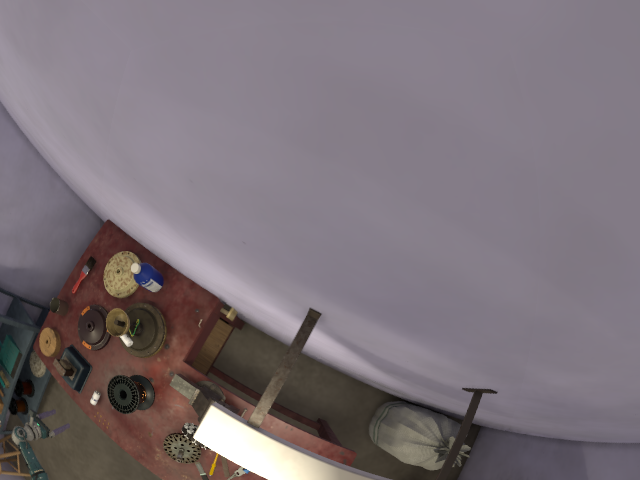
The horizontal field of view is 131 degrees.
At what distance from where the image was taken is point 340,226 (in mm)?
169

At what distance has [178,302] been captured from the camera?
1.103 m

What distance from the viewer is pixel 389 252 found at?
0.547 ft

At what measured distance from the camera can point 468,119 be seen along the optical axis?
0.244ft

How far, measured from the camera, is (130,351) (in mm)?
924

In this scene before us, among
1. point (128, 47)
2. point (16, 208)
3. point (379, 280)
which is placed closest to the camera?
point (128, 47)

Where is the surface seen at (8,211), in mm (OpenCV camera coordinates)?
(-2022, -185, 990)

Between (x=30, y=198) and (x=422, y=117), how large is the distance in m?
2.268

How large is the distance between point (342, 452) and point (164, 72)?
4.122 ft

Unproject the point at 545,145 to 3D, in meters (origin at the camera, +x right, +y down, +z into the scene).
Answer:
(0.071, -0.030, 0.064)

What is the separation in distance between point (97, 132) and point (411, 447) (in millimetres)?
1618

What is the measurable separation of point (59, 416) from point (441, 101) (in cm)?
287.5

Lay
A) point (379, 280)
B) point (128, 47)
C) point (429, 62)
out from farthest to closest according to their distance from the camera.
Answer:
point (379, 280) → point (128, 47) → point (429, 62)

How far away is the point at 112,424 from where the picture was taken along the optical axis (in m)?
0.814

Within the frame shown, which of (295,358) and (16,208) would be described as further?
(16,208)

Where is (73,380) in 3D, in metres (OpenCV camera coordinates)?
(-1.137, 0.648, 0.816)

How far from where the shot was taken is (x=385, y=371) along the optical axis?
26.56 inches

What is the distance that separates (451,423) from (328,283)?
1476 mm

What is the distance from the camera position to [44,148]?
0.725m

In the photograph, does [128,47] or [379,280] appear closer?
[128,47]

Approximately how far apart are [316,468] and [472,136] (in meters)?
0.452

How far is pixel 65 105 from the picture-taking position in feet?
0.735

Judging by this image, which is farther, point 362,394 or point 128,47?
point 362,394
